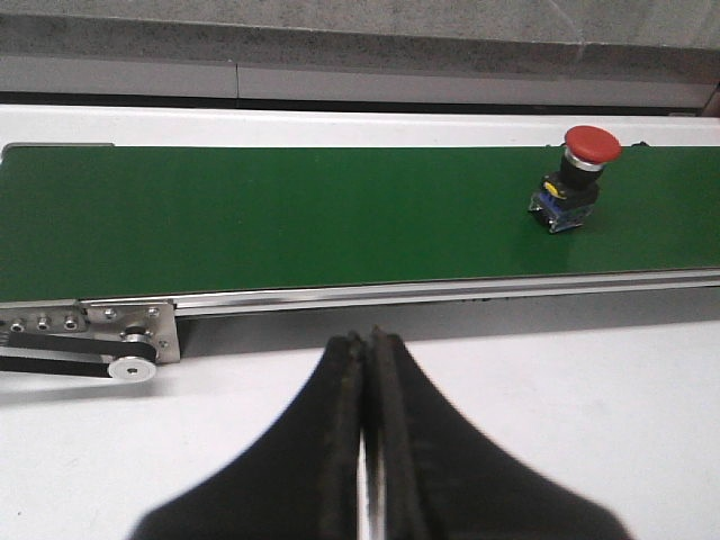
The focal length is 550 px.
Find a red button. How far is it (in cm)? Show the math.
Location: (591, 143)
Opposite edges: (565, 135), (619, 153)
Span in the image = sqrt((619 - 565)^2 + (153 - 135)^2) = 57 px
Physical span ≈ 3.7 cm
Depth = focal length * physical span / span in the image = 550 * 3.7 / 57 = 35.7 cm
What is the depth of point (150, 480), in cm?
33.0
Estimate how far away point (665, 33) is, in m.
0.641
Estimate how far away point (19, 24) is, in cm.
50.2
